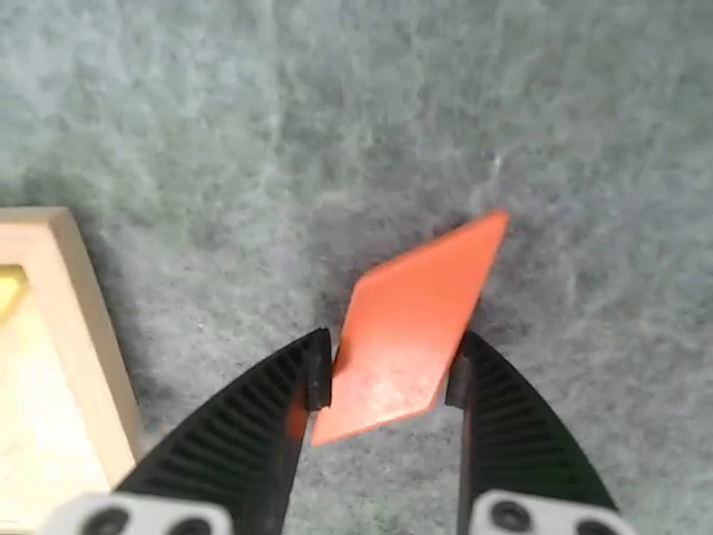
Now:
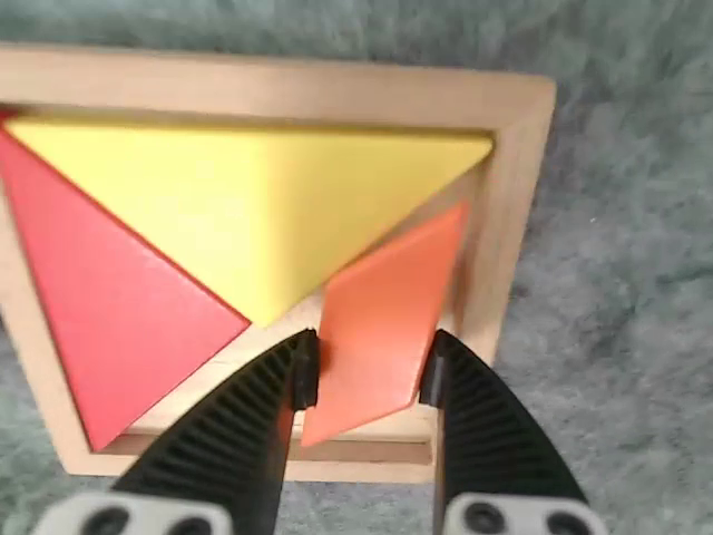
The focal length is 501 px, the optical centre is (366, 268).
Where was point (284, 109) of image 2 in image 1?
out of view
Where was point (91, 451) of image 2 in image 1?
out of view
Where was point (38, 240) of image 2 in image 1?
out of view
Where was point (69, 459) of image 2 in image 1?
out of view
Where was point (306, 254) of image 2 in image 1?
out of view
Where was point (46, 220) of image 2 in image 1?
out of view
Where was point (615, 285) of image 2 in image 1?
hidden
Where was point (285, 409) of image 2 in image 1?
on the gripper
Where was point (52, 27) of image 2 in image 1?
out of view
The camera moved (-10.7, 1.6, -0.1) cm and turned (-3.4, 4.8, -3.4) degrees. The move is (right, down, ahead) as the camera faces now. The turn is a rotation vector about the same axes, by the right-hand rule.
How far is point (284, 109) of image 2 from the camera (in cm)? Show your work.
Same point in image 1: out of view, so can't triangulate
Depth by eye ≈ 9.9 cm
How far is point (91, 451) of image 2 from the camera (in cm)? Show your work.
Same point in image 1: out of view, so can't triangulate
Depth by eye ≈ 14.7 cm
